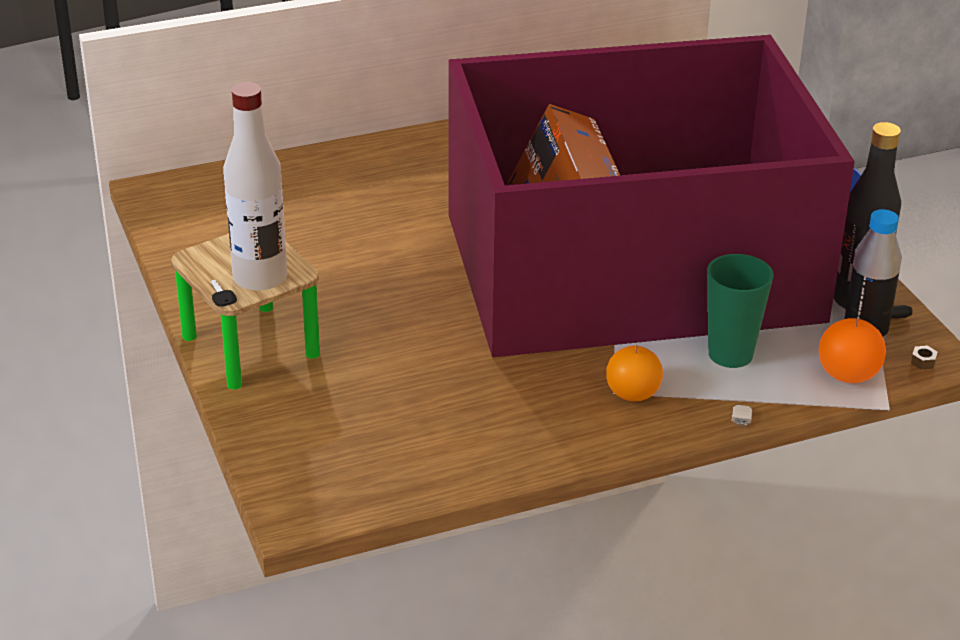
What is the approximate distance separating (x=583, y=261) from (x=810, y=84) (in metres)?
1.955

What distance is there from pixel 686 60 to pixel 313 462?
2.288 feet

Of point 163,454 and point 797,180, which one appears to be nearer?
point 797,180

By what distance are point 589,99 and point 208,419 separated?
62.2 centimetres

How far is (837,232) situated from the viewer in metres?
2.036

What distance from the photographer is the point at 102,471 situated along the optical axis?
3069 mm

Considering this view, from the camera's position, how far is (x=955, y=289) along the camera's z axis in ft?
11.566

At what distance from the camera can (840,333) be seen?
1.990 metres

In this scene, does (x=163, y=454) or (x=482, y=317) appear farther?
(x=163, y=454)

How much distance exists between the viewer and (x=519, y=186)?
1933mm

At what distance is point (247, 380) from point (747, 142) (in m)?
0.718

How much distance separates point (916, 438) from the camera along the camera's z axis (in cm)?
316.2

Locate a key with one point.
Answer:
(222,296)

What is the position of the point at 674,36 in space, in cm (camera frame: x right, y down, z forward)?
(27.3, -39.8, 254.5)

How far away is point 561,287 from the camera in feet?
6.599

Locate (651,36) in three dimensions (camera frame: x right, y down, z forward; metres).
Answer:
(0.239, -0.396, 2.531)

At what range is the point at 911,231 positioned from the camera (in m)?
3.688
